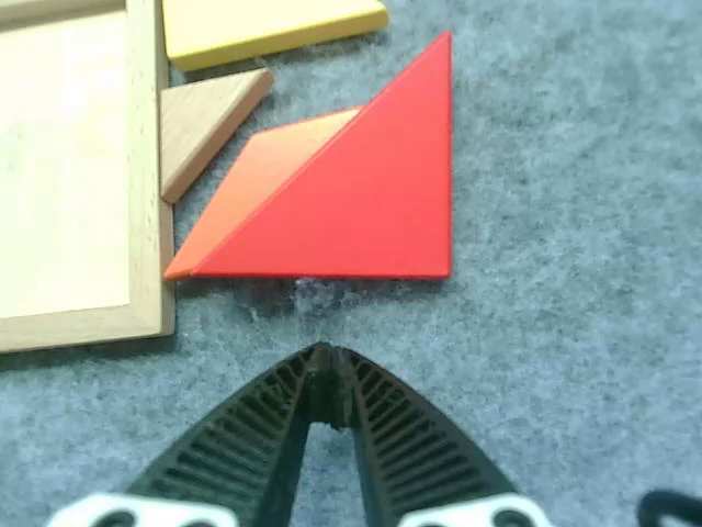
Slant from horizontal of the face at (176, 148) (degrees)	3
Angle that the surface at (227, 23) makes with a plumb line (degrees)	87
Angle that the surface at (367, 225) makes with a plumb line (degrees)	80
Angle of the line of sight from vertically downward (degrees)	13
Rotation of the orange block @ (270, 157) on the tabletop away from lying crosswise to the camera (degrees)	45
